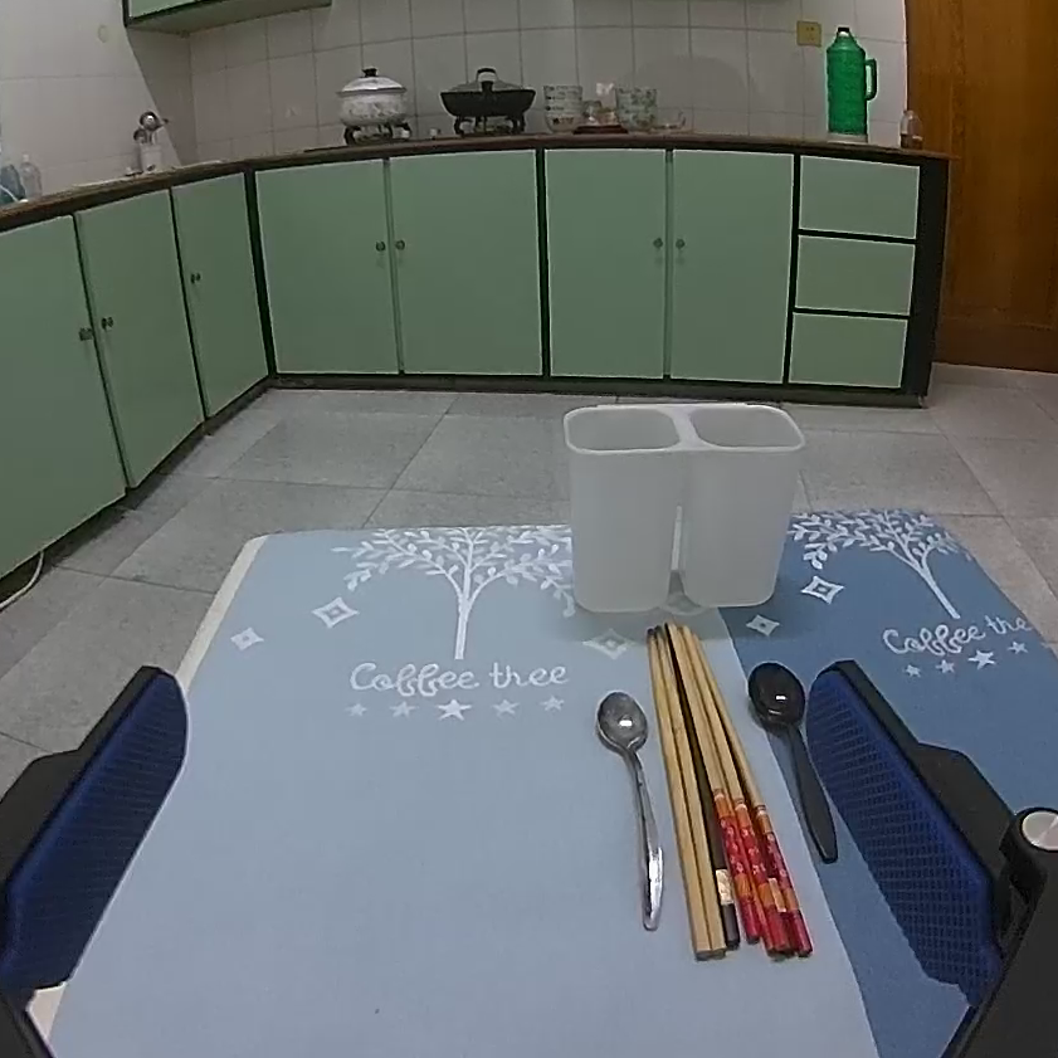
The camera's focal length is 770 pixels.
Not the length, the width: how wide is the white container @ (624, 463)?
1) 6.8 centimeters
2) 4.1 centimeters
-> 1
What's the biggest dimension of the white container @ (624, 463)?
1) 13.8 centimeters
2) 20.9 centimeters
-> 1
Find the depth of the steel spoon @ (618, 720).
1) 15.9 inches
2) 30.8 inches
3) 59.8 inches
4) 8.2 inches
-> 1
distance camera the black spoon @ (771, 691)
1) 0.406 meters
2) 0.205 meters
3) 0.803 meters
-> 1
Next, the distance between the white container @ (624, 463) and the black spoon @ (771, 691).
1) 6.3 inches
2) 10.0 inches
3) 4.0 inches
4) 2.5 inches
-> 1
